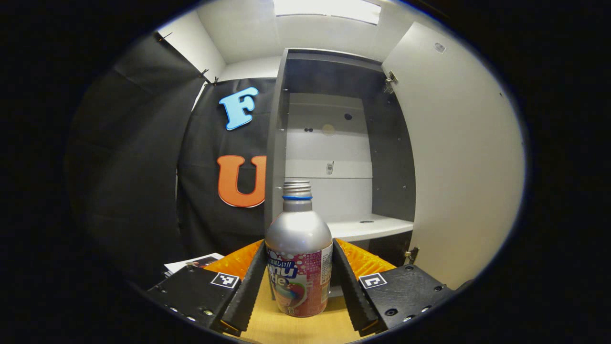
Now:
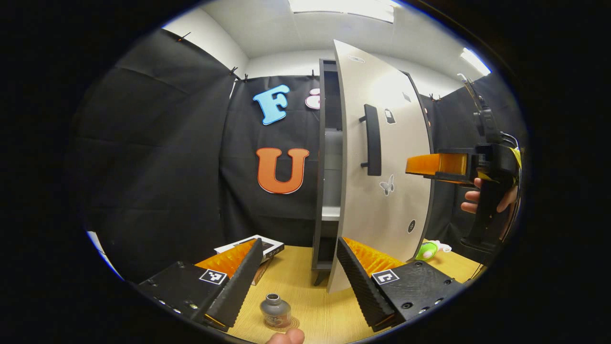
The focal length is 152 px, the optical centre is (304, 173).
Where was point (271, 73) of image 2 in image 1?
[243, 76]
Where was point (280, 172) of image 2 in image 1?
[243, 182]
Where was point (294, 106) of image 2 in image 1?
[262, 110]
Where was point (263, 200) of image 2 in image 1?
[224, 215]
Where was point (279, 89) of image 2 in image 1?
[247, 92]
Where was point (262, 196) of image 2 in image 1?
[223, 209]
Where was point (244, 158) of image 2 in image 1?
[204, 166]
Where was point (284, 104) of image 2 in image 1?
[251, 107]
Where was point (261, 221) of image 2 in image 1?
[222, 238]
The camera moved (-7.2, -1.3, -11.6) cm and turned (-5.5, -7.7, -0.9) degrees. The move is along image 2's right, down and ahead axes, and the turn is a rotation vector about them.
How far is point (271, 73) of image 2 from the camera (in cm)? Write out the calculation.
Match in image 1: (243, 76)
Lens distortion: too large to triangulate
Depth by eye: about 104.7 cm
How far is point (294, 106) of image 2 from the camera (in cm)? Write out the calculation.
Match in image 1: (262, 110)
Lens distortion: too large to triangulate
Depth by eye: about 90.0 cm
